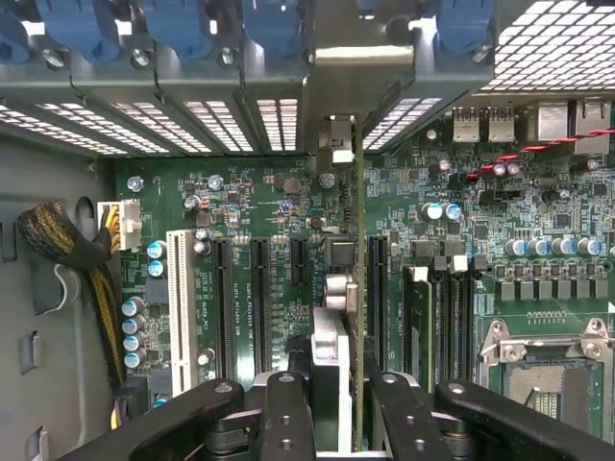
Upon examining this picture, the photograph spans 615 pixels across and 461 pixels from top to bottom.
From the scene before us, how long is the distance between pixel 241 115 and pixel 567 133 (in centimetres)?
15.5

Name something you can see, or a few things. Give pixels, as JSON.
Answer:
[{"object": "gpu", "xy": [336, 322]}]

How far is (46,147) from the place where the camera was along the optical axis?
15.1 cm

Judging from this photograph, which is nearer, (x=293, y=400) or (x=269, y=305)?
(x=293, y=400)

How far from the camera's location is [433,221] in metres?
0.203

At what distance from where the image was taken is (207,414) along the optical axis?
0.297ft

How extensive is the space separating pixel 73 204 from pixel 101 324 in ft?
0.203

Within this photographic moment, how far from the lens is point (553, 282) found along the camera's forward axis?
20.2 cm

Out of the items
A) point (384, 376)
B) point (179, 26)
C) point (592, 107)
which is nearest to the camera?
point (179, 26)

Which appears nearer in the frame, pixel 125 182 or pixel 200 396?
pixel 200 396

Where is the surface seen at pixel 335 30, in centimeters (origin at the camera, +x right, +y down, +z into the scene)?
(0.7, -4.6, 8.4)

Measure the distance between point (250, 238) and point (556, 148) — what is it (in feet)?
0.522

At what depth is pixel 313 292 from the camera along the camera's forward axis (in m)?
0.203

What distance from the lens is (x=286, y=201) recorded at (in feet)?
0.658

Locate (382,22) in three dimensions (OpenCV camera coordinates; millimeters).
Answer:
(17, -48, 84)

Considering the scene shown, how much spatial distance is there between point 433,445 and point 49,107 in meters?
0.129

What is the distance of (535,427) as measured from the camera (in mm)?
83

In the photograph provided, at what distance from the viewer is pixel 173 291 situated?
0.188 meters
